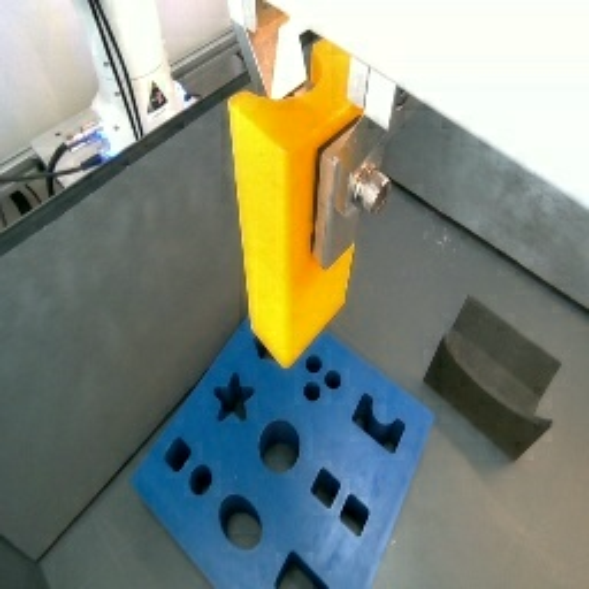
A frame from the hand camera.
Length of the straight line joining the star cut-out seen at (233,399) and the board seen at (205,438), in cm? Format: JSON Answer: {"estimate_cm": 5.7}
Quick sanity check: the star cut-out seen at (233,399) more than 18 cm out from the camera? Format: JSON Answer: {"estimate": true}
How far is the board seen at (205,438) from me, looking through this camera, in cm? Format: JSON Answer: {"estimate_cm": 37.9}
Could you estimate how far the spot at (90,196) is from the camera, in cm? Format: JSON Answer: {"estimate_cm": 39.3}
